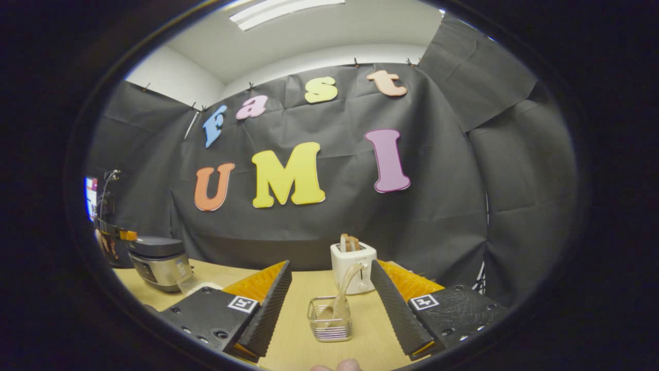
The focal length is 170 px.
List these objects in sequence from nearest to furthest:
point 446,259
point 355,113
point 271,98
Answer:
point 446,259 < point 355,113 < point 271,98

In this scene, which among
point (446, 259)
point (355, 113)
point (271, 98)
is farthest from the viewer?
point (271, 98)

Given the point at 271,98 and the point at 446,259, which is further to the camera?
the point at 271,98

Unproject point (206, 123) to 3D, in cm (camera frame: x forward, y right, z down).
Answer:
(103.8, -104.6, -75.2)

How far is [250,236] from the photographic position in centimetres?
76.8

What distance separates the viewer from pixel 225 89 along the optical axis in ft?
4.421

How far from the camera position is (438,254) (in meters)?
0.574

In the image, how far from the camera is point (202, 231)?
839mm

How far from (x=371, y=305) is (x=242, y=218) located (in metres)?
0.743

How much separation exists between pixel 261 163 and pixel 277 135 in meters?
0.198

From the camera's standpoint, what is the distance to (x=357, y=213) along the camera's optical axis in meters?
0.685

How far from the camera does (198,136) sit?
3.296 feet

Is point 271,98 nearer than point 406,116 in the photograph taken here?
No

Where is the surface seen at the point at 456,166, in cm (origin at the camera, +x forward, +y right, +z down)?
(56.4, 56.1, -16.7)

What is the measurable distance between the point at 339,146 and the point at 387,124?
0.838 ft

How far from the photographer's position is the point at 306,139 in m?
0.795

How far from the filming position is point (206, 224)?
2.757 feet

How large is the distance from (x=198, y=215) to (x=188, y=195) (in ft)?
0.735

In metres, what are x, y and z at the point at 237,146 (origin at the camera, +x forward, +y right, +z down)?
(0.905, -0.559, -0.384)

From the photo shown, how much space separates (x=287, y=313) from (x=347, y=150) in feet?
2.456

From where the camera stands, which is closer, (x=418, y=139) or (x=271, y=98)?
(x=418, y=139)

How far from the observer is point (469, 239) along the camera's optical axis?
0.518m

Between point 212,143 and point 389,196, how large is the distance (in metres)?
1.220
